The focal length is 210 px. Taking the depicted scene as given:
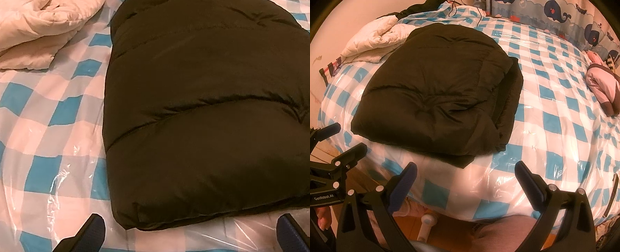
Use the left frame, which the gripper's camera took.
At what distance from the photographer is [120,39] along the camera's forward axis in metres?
0.259

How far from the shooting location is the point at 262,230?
7.25 inches

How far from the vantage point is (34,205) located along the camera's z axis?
23.5 centimetres

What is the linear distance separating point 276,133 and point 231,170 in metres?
0.041

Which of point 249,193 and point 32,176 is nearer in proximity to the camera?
point 249,193

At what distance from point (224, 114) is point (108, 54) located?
0.362 metres

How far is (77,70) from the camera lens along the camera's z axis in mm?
398

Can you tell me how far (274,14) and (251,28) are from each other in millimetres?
68

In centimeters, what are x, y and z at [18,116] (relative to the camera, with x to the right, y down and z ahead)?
(-22.6, -2.4, 29.8)

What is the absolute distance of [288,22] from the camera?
0.220m

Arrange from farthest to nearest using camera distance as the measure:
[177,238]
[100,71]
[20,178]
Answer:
[100,71] > [20,178] > [177,238]

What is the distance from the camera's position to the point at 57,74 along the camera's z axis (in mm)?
376

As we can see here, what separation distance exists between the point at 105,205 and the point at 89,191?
27 mm

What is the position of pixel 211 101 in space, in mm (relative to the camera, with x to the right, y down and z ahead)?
(38, -18, 143)

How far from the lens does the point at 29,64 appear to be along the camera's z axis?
0.341 metres

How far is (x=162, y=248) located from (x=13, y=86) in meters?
0.350

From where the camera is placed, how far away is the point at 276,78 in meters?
0.150

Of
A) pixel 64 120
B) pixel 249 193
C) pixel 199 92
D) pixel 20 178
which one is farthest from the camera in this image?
pixel 64 120

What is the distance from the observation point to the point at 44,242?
0.696 feet

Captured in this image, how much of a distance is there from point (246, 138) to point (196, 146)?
0.033 meters

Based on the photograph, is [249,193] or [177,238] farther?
[177,238]

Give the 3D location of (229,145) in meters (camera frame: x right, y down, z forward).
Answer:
(0.046, 0.011, 0.126)
